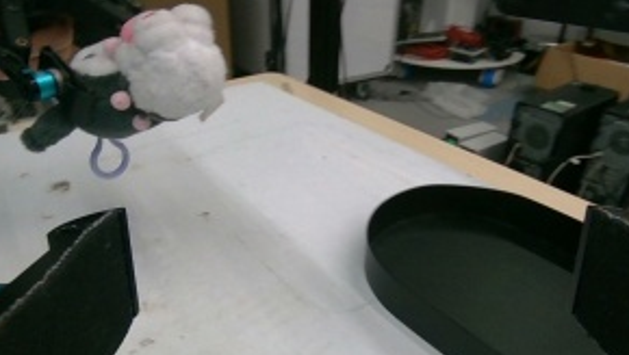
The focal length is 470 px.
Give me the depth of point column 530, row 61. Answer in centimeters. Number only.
301.1

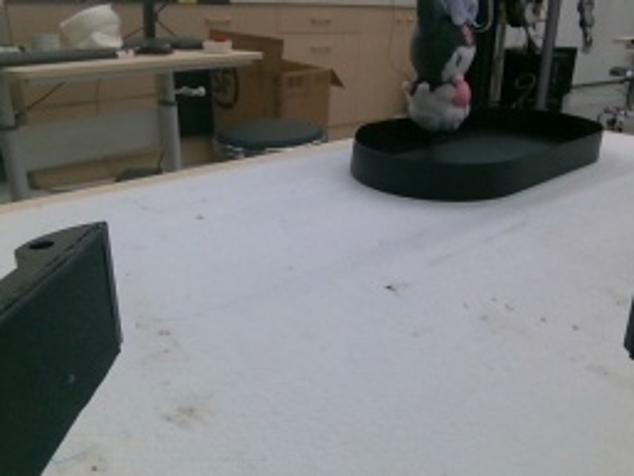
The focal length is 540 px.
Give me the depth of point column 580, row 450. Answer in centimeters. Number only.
18.1

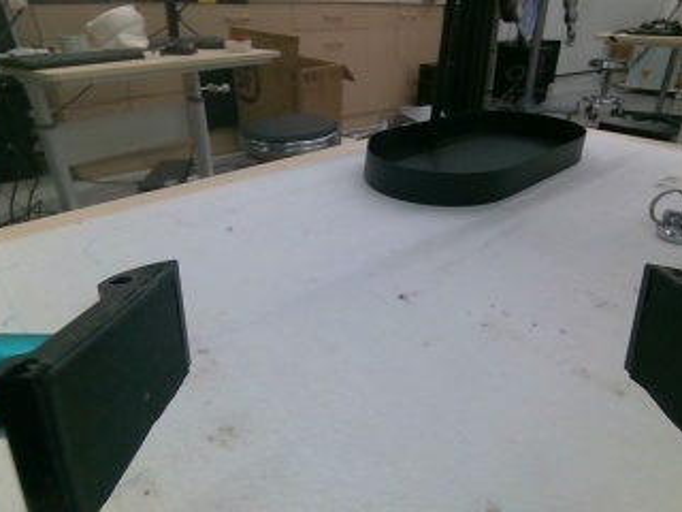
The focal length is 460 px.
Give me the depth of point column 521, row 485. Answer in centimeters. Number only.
16.6

